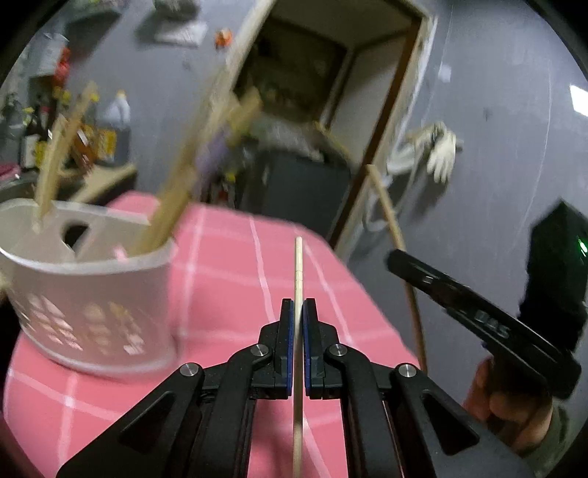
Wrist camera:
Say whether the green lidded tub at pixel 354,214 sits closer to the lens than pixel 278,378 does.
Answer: not in the image
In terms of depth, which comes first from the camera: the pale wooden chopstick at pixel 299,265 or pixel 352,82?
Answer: the pale wooden chopstick at pixel 299,265
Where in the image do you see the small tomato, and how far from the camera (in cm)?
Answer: not in frame
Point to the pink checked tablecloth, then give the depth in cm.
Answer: 228,279, 30.0 centimetres
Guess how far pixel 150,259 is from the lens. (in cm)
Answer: about 11.0 centimetres
